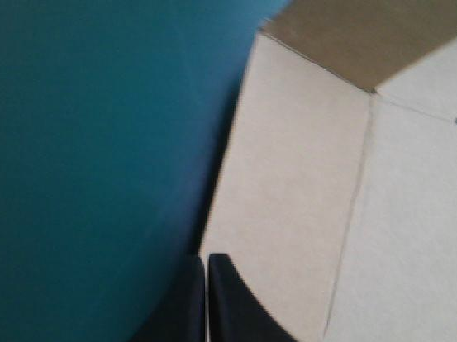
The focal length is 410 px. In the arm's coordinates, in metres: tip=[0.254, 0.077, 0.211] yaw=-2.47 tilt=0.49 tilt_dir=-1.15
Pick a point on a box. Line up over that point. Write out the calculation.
Box: pixel (354, 207)
Spot straight below the gripper: (176, 251)
Offset right in the image ≈ 0.120 m
Offset up in the image ≈ 0.025 m
Image right, in the arm's axes = (cos(yaw), sin(yaw)) = (cos(-2.47), sin(-2.47)) = (-0.783, -0.622)
Image up, in the arm's axes = (-sin(yaw), cos(yaw)) = (0.622, -0.783)
Move = offset right * image right + offset up * image up = 0.120 * (-0.783, -0.622) + 0.025 * (0.622, -0.783) = (-0.078, -0.094) m
New position = tip + move = (0.254, 0.077) + (-0.078, -0.094) = (0.176, -0.017) m
Distance to move = sqrt((-0.078)^2 + (-0.094)^2) = 0.122 m
Already lined up (within 0.02 m)? 0.122 >= 0.02, so no
